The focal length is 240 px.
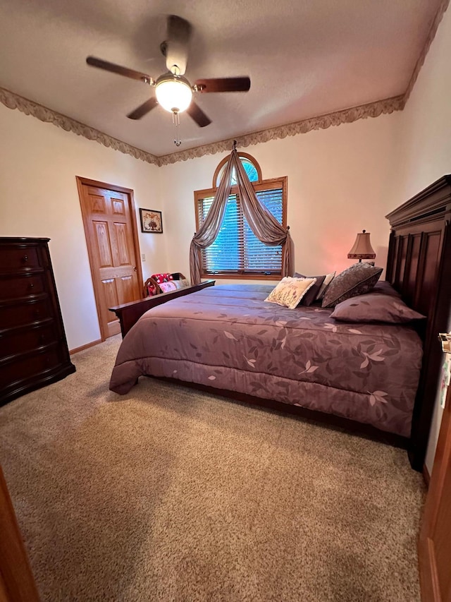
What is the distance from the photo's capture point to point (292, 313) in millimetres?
1940

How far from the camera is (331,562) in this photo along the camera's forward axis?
1009 mm

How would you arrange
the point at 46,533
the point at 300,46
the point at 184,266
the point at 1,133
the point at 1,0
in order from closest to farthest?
the point at 46,533, the point at 1,0, the point at 300,46, the point at 1,133, the point at 184,266

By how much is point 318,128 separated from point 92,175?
307cm

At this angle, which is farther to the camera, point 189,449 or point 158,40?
point 158,40

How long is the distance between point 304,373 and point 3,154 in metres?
3.45

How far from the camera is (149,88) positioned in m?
2.46

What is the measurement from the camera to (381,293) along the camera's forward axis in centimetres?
180

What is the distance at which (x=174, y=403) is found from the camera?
2057 mm

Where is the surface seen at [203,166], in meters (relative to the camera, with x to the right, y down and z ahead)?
(-0.37, -2.22, 4.03)

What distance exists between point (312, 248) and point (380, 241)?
836 mm

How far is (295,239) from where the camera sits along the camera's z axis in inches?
143

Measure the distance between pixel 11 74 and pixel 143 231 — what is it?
7.26 feet

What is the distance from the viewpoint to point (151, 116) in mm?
2918

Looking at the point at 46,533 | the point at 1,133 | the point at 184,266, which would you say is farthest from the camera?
the point at 184,266

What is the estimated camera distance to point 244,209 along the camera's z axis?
3.77 m

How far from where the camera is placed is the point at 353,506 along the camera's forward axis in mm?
1214

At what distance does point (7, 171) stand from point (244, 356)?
117 inches

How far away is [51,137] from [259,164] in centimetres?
264

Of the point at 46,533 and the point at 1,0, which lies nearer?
the point at 46,533

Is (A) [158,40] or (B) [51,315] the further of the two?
(B) [51,315]

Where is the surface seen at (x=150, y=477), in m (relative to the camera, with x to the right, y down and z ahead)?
(-0.43, 1.01, 1.40)

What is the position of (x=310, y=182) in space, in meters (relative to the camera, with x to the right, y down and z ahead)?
(1.18, -1.65, 3.40)
